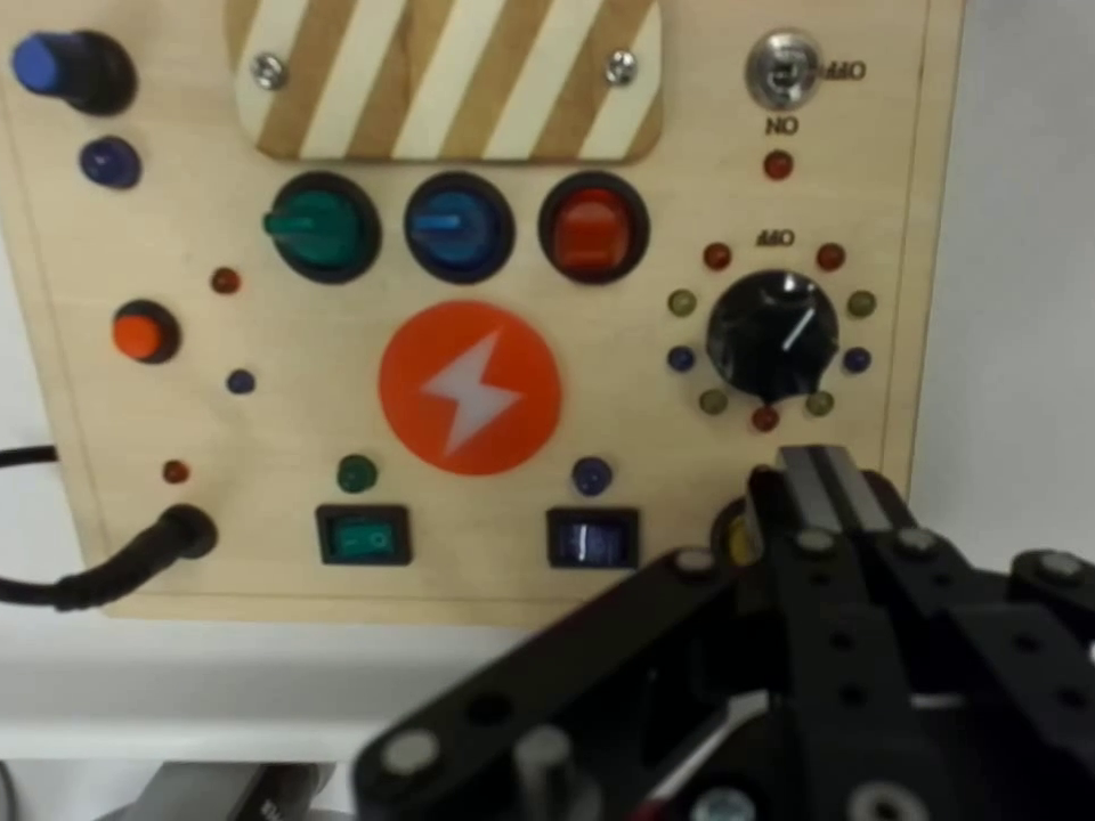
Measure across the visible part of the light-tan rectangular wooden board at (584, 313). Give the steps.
Real span ≈ 19.3 cm
Endpoints: (24, 313), (927, 313)
Span in the image = 927 - 24 = 903 px
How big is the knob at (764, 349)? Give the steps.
Real span ≈ 2.6 cm
Endpoints: (744, 391), (802, 275)
Span in the image = sqrt((802 - 744)^2 + (391 - 275)^2) = 130 px
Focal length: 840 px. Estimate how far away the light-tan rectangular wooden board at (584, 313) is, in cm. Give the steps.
Distance from the camera = focal length * real span / span in the image = 840 * 19.3 / 903 = 18.0 cm
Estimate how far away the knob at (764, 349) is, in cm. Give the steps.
Distance from the camera = focal length * real span / span in the image = 840 * 2.6 / 130 = 16.8 cm
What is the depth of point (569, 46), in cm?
15.6
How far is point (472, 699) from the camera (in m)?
0.092
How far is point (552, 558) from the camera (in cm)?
19.1
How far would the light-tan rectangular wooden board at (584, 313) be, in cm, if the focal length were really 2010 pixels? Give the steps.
Distance from the camera = focal length * real span / span in the image = 2010 * 19.3 / 903 = 43.0 cm
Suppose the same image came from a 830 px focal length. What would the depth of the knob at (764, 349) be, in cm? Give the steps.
Distance from the camera = focal length * real span / span in the image = 830 * 2.6 / 130 = 16.6 cm
